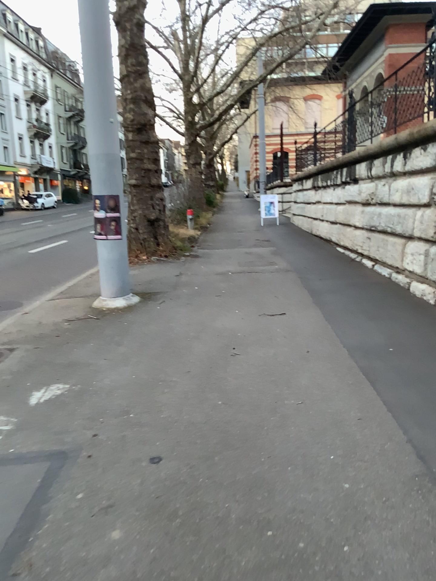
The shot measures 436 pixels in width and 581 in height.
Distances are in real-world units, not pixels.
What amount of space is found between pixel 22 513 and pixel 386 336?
343cm

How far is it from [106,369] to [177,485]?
6.04ft

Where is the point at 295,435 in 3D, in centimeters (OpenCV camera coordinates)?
(48, 94, 296)

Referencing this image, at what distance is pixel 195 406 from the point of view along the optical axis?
3.43 meters

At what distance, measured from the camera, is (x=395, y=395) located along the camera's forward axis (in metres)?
3.38

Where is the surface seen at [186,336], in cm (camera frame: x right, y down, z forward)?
(-32, 53, 490)

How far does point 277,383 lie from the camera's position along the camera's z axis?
3.72 m

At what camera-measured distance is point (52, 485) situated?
8.55 feet

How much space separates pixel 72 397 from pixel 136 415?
2.14 ft

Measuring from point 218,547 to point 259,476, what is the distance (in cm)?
53

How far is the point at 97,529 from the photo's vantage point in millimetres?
2250

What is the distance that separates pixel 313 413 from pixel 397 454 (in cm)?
65

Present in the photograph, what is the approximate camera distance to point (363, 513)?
224 cm

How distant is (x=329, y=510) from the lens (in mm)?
2266

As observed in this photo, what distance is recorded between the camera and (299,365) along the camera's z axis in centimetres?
403

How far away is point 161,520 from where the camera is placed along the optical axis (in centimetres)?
228

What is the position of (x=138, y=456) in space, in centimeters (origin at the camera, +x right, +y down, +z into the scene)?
(-46, 102, 284)
